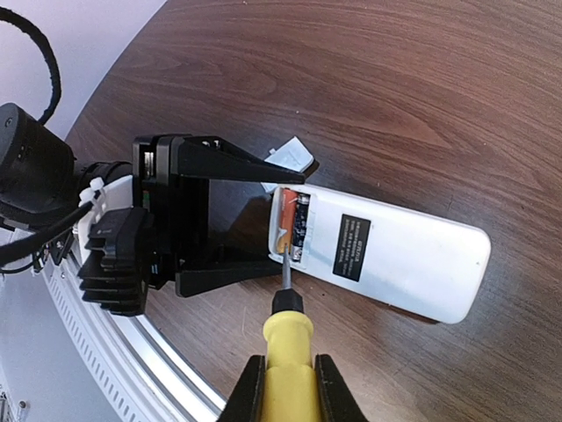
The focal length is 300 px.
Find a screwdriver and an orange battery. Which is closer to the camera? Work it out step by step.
Screwdriver: at (291, 400), depth ≈ 6.5 cm
Orange battery: at (290, 195), depth ≈ 18.1 cm
Depths: 6.5 < 18.1
Closer to the camera: screwdriver
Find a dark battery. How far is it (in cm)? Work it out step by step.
Pixel: (301, 214)
Opposite edges: (296, 261), (303, 193)
Span in pixels = √((303 - 296)² + (261 - 193)²) = 68 px
Real span ≈ 4.3 cm
Depth = focal length × real span / span in pixels = 300 × 4.3 / 68 = 19.0 cm
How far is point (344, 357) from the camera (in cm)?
19.0
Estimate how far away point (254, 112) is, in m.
0.290
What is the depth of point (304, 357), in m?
0.084
